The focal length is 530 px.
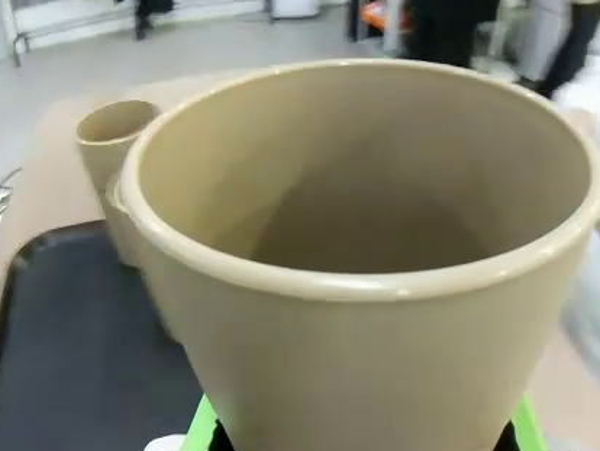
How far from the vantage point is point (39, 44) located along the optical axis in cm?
365.7

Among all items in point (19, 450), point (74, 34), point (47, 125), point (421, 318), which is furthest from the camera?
point (74, 34)

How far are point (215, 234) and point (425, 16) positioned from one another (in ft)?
7.370

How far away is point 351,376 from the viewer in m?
0.065

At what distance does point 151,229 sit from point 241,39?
373.3 cm

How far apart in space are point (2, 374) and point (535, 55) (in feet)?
10.146

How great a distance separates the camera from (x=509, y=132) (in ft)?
0.322

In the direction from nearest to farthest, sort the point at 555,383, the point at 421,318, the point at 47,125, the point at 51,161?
the point at 421,318 < the point at 555,383 < the point at 51,161 < the point at 47,125

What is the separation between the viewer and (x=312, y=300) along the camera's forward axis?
5.8cm

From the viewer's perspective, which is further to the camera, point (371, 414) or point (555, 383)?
point (555, 383)

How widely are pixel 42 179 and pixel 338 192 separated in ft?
2.233

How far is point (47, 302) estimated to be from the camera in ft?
1.659

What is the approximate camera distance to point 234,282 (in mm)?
60

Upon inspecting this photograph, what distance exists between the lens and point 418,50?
2.331 metres

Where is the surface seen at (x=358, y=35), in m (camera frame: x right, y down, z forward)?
(0.378, -1.288, 3.390)

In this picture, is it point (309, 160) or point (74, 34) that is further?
point (74, 34)

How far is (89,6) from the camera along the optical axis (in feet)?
11.851

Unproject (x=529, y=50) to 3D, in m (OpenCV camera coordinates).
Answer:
(1.348, -1.064, 2.810)

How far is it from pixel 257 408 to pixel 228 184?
52mm

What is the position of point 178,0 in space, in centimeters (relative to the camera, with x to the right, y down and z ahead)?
(-97.6, -175.7, 381.2)

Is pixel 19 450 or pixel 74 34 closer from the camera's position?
pixel 19 450

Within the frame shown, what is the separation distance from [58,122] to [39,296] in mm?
420

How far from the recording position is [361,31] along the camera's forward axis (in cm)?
336.6
